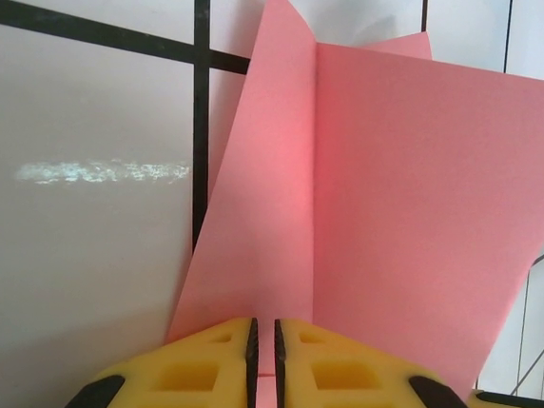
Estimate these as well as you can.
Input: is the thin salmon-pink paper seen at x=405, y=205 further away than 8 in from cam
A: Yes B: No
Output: B
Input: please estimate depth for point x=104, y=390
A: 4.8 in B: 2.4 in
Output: B
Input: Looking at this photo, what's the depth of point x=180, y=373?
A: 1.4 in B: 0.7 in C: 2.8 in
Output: C
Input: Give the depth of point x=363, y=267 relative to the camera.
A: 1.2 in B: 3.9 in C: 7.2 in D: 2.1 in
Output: B
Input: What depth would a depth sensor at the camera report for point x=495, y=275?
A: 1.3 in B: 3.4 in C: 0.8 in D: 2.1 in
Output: B
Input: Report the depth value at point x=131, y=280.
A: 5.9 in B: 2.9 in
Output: B
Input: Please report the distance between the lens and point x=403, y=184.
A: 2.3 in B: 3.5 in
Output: B
